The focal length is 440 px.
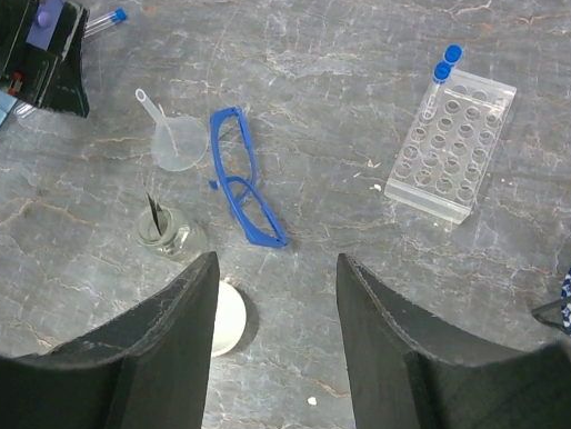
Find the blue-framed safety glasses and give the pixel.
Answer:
(244,178)

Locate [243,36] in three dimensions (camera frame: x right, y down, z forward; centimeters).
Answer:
(-4.8, -20.4, 49.0)

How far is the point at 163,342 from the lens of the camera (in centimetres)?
8.0

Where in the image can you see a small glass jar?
(168, 233)

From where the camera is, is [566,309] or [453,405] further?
[566,309]

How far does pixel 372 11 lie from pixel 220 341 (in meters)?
0.384

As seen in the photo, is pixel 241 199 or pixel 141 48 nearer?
pixel 241 199

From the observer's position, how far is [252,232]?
0.379m

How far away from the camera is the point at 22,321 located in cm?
43.0

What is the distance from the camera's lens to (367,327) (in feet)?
0.315

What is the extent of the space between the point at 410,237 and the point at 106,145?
0.336 metres

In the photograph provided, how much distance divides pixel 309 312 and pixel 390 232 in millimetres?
106

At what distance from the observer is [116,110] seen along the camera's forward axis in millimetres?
485

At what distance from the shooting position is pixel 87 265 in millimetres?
438

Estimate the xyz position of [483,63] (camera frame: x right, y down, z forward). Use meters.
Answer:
(0.205, -0.156, 0.444)

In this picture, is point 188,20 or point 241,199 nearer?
point 241,199

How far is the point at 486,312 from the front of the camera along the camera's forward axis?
1.242 ft

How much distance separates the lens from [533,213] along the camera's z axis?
39.6 centimetres

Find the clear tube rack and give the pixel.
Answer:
(450, 150)

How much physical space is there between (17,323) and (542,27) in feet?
2.027

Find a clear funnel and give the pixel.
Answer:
[177, 138]
